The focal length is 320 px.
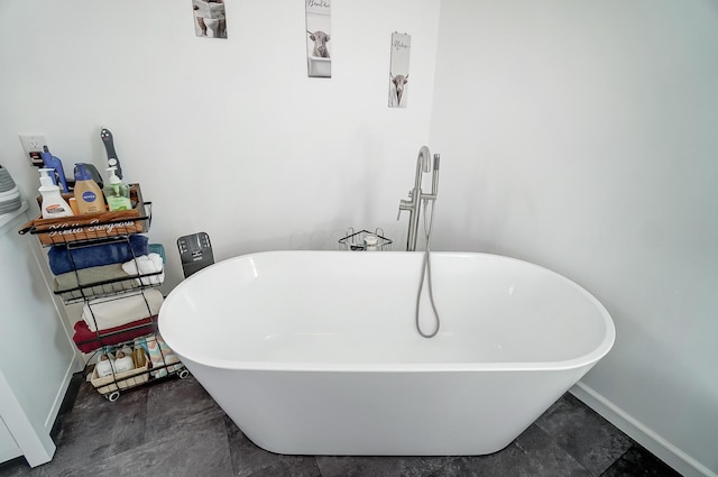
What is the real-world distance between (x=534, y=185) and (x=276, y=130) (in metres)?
1.28

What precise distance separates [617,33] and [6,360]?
2.32 m

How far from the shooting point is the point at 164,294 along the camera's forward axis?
1.66 metres

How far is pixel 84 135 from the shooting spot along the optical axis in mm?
1311

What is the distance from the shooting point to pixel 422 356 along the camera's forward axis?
1501 millimetres

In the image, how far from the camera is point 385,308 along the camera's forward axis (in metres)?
1.60

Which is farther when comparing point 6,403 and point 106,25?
point 106,25

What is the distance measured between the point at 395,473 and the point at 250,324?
848 mm

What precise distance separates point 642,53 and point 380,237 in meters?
1.33

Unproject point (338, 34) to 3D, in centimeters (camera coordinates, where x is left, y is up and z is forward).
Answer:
(10, 102, 158)

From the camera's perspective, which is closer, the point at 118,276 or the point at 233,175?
the point at 118,276

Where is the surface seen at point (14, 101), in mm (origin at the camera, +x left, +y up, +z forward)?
(1302, 517, 1191)

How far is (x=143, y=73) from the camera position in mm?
1325

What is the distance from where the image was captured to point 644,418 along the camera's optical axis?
1.21m

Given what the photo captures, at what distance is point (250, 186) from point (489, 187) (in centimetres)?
126

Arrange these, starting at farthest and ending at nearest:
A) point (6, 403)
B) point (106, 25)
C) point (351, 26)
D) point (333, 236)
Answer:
point (333, 236)
point (351, 26)
point (106, 25)
point (6, 403)

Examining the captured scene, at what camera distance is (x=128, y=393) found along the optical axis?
1429 mm

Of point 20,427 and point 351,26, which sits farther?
point 351,26

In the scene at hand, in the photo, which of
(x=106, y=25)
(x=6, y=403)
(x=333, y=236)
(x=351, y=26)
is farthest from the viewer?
(x=333, y=236)

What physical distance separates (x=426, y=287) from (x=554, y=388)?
707 millimetres

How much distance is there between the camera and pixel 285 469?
1.12m

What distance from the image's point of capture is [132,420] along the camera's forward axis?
1305 mm

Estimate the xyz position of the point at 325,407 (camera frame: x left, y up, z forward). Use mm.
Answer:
(100, -513, 956)
